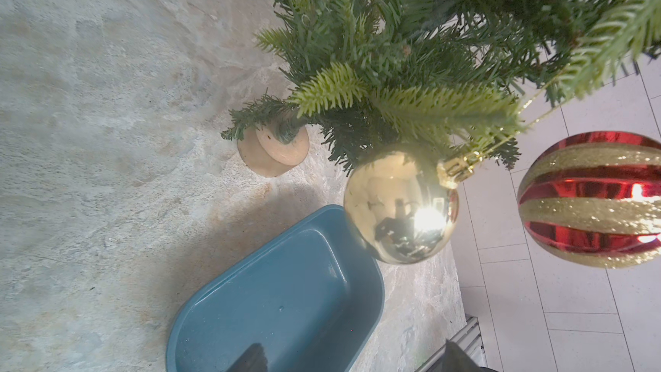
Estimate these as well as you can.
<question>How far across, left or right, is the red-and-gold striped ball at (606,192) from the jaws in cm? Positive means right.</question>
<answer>+13.3</answer>
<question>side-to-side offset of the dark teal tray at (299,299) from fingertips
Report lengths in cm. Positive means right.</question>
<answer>-7.5</answer>
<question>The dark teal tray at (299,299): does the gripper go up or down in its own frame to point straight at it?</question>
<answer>down</answer>
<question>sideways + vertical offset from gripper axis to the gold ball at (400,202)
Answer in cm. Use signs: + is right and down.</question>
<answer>[+1.9, -3.8]</answer>
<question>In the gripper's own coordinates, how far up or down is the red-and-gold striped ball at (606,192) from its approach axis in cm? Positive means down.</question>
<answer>-3.3</answer>
